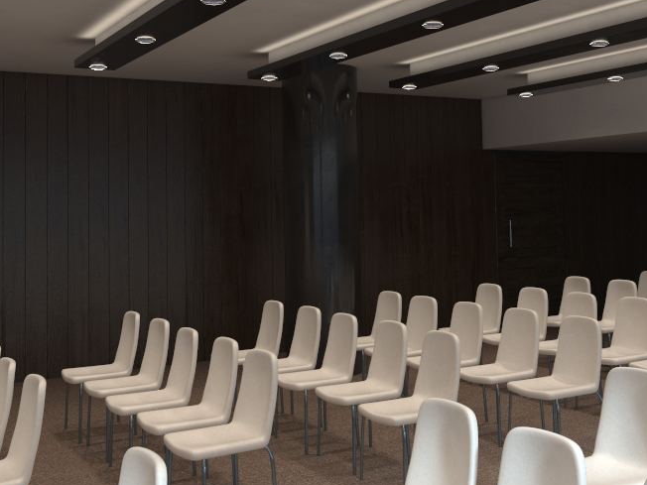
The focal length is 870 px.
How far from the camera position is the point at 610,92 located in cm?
983

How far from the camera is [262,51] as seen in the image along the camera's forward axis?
26.1 feet

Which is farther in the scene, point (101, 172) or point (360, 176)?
point (360, 176)

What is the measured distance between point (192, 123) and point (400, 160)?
287 centimetres

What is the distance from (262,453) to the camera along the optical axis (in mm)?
6186

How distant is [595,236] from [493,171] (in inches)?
85.2

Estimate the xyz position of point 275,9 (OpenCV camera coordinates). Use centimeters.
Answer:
(-36, -171, 628)

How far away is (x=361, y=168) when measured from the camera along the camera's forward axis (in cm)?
1094

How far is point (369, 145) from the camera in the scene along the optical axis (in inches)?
433

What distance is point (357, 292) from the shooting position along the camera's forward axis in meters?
8.96

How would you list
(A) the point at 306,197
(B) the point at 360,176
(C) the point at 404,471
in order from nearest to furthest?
(C) the point at 404,471
(A) the point at 306,197
(B) the point at 360,176

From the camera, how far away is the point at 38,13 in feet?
20.7

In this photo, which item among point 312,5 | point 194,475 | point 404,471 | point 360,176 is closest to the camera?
point 404,471

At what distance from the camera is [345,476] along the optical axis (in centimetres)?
562

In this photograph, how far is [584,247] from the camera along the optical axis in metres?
12.8

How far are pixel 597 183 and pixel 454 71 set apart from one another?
5.86m

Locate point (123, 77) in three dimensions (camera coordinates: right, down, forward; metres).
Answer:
(-2.18, -1.80, 9.41)

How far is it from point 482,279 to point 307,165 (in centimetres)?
416

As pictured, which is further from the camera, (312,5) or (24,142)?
(24,142)

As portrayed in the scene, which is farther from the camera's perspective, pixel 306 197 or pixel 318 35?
pixel 306 197

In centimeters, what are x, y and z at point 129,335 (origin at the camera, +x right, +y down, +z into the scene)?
(-154, 73, 708)

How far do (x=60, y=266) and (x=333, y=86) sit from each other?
3407mm

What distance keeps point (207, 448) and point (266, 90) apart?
6.38 metres
